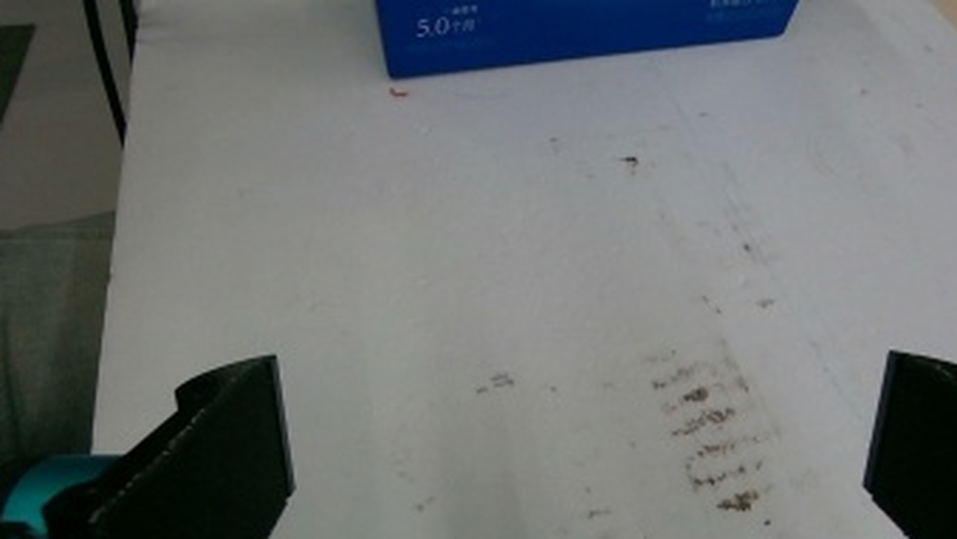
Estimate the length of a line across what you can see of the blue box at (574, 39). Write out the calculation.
Actual size ~ 21.4 cm
Opposite edges: (382, 39), (738, 39)
Size in pixels = 738 - 382 = 356 px
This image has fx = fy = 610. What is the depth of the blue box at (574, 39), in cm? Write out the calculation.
Distance from the camera = focal length * actual size / size in pixels = 610 * 21.4 / 356 = 36.7 cm
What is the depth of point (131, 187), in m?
0.305
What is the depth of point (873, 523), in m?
0.230
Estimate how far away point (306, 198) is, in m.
0.304
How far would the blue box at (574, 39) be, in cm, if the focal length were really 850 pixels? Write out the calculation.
Distance from the camera = focal length * actual size / size in pixels = 850 * 21.4 / 356 = 51.1 cm
